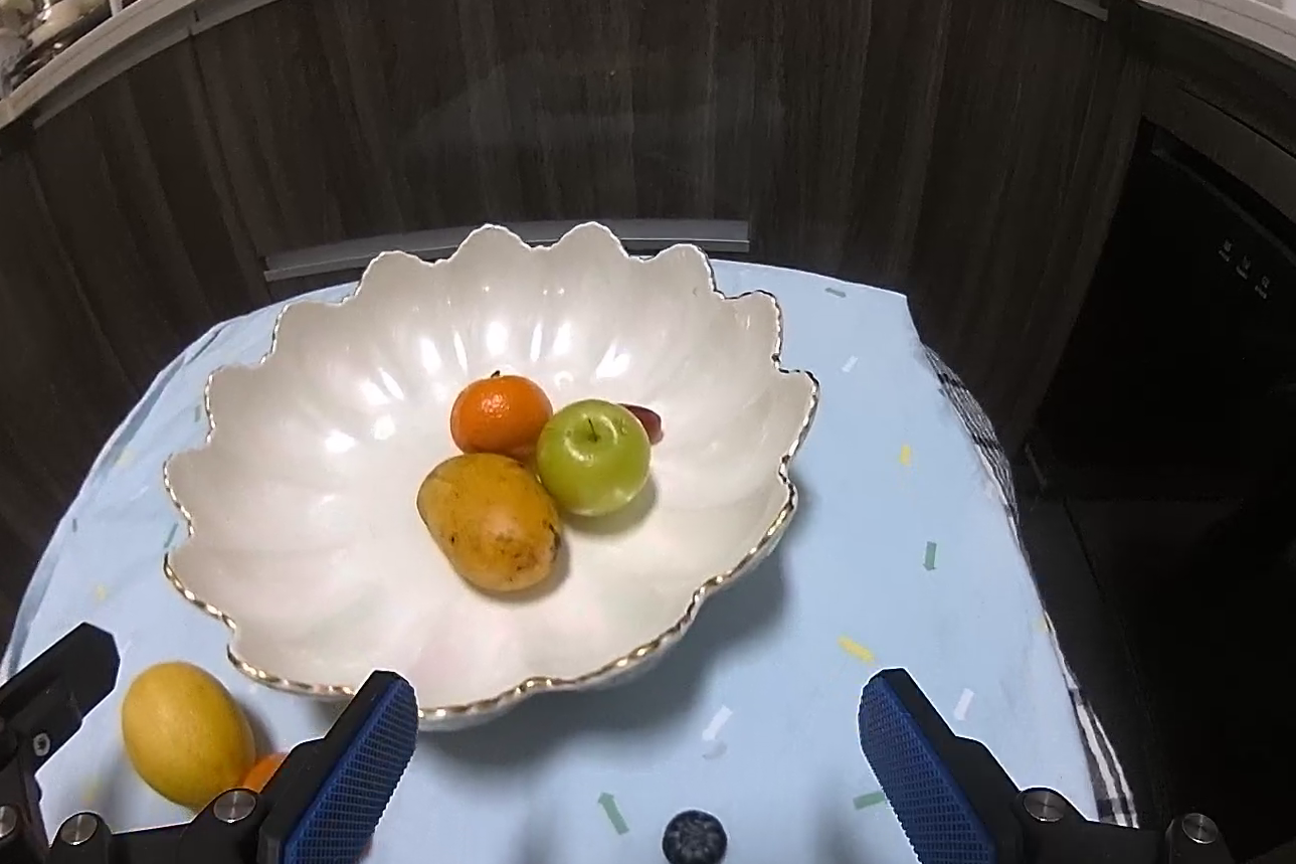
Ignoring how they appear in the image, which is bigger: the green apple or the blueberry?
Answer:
The green apple.
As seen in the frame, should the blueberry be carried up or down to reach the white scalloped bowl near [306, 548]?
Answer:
Up.
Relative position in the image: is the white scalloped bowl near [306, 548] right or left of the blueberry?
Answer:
Left.
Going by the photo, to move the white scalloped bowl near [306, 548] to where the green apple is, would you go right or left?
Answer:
Right.
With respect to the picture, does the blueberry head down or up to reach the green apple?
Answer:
Up.
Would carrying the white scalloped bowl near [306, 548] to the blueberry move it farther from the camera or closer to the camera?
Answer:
Closer.
